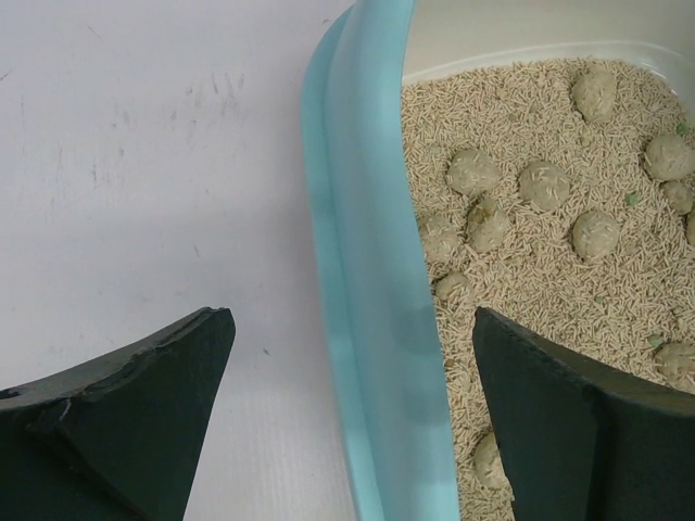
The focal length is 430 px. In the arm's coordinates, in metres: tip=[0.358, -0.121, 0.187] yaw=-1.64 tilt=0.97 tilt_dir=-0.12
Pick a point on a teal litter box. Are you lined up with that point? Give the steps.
Teal litter box: pixel (373, 274)
Spot straight below the gripper: (341, 312)
Offset right in the picture: about 0.012 m
Offset up in the picture: about 0.017 m
Picture right, in the arm's axes = (cos(yaw), sin(yaw)) = (cos(-1.64), sin(-1.64)) = (-0.069, -0.998)
Picture up, in the arm's axes = (-sin(yaw), cos(yaw)) = (0.998, -0.069)
Move = offset right * picture right + offset up * picture up = 0.012 * (-0.069, -0.998) + 0.017 * (0.998, -0.069) = (0.016, -0.013) m
Goal = tip + move = (0.358, -0.121) + (0.016, -0.013) = (0.374, -0.134) m
Length of the move = sqrt(0.016^2 + (-0.013)^2) = 0.021 m
Lined up (within 0.02 m)? 0.021 >= 0.02, so no
